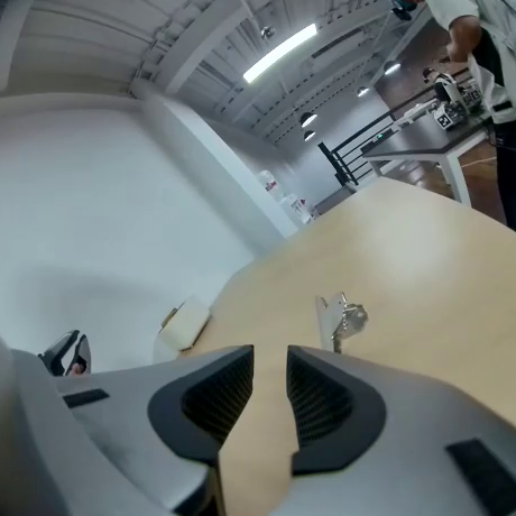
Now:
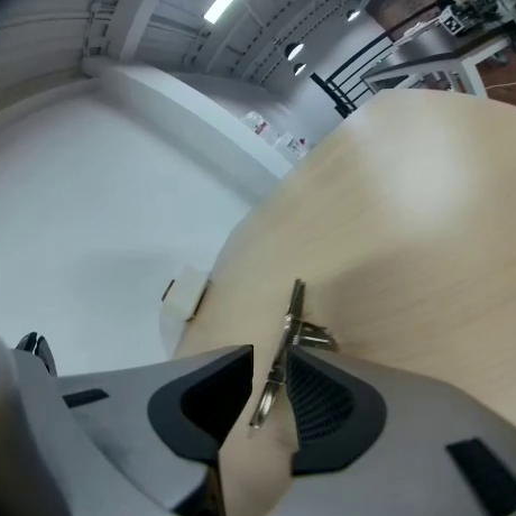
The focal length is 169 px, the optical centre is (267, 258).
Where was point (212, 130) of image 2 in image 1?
[231, 181]
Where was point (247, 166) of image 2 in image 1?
[255, 219]
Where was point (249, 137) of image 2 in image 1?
[260, 192]
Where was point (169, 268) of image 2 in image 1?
[171, 300]
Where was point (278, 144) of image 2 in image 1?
[284, 202]
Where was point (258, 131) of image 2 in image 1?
[268, 188]
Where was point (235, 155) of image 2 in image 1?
[246, 207]
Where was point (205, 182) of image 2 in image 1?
[216, 225]
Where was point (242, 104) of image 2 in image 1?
[256, 160]
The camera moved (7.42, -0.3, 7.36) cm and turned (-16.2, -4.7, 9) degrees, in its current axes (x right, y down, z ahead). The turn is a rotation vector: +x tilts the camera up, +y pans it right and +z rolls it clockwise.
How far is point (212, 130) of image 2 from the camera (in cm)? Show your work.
Same point in image 1: (231, 181)
Lens distortion: too large to triangulate
Depth by eye ≈ 96.1 cm
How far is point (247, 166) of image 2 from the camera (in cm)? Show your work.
Same point in image 1: (255, 219)
Lens distortion: too large to triangulate
Depth by eye ≈ 113.7 cm
